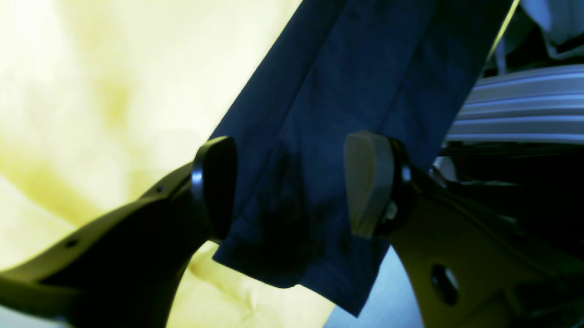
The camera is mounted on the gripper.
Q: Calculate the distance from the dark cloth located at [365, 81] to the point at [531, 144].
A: about 235 mm
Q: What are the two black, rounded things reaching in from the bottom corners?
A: They are the fingers of the gripper.
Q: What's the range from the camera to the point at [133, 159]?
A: about 155 mm
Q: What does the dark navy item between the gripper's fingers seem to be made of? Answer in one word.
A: Fabric
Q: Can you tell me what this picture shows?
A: A dark navy cloth lies across a pale yellow surface between two black gripper fingers, with a shiny ribbed grey object off to the right.
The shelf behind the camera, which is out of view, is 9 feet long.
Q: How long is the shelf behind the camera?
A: The shelf behind the camera is 9 feet long.
